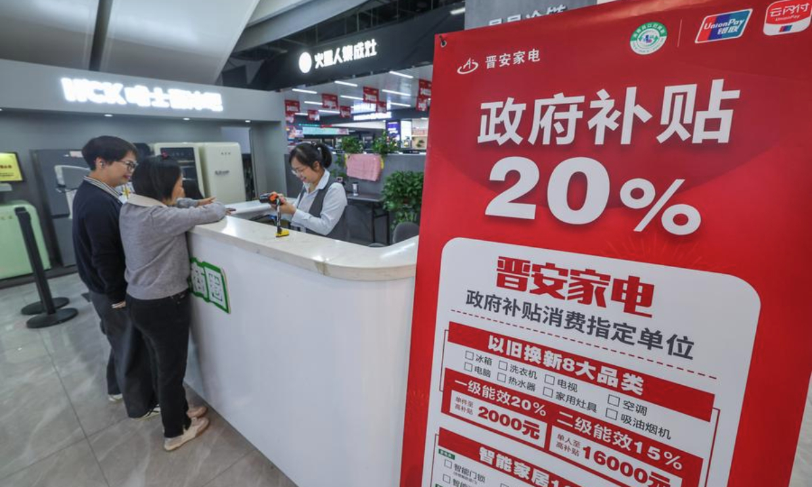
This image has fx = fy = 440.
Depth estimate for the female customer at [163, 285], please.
2.45 metres
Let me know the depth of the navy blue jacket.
2.51 metres
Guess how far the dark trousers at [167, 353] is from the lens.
2.56 metres
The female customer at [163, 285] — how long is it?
1.63 metres
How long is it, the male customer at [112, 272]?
1.69 metres
